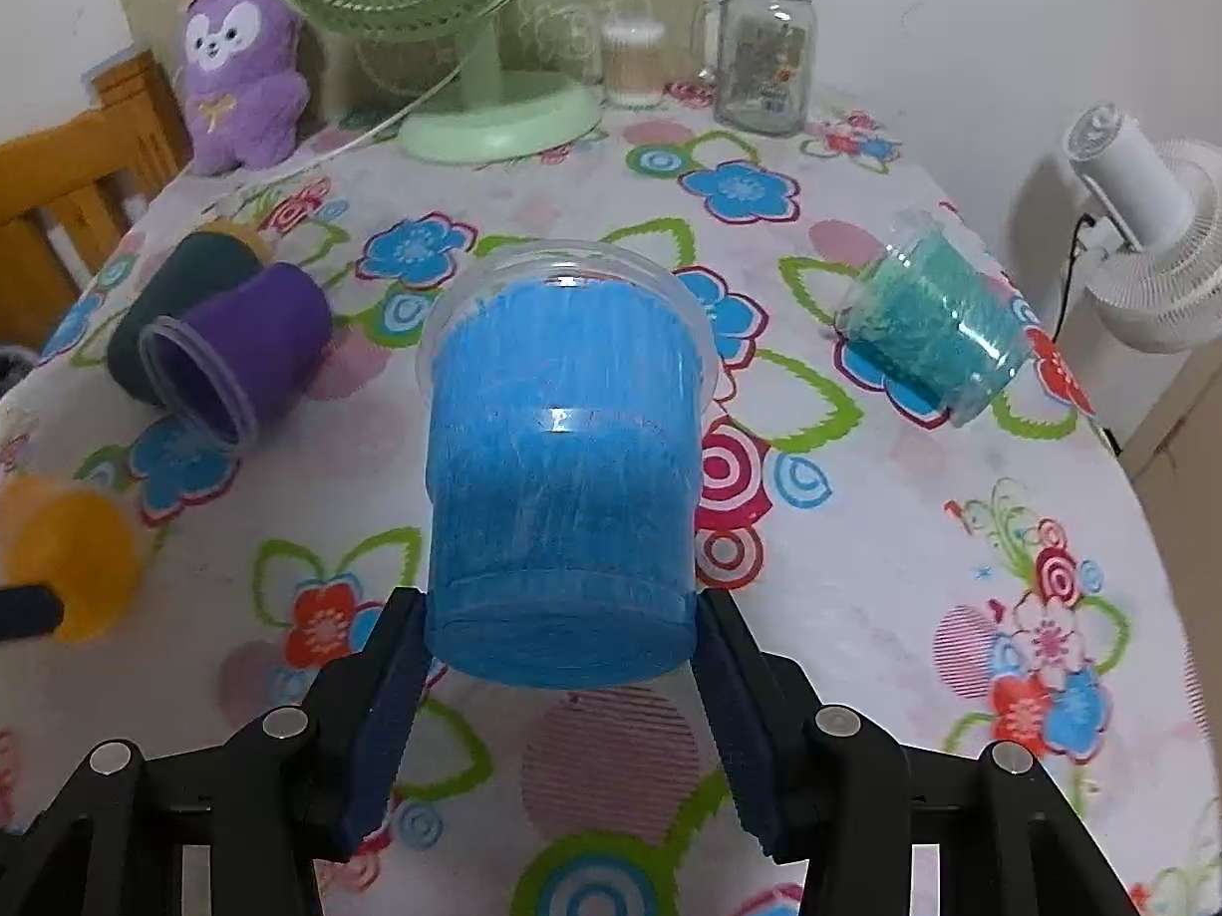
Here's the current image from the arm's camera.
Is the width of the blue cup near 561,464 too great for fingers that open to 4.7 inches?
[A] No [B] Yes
A
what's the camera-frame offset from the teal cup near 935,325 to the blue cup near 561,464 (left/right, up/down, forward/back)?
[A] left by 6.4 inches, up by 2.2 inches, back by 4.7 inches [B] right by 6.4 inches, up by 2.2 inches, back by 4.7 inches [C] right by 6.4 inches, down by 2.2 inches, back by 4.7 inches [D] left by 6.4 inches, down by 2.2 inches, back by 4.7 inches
D
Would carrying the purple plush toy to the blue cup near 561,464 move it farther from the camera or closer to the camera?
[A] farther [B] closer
B
